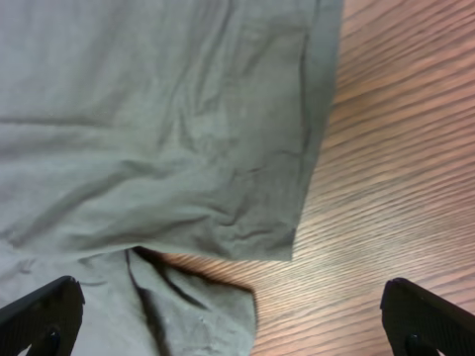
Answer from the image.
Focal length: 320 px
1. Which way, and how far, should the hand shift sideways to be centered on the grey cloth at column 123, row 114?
Around 3 inches left.
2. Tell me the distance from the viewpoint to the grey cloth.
It's roughly 10 inches from the lens.
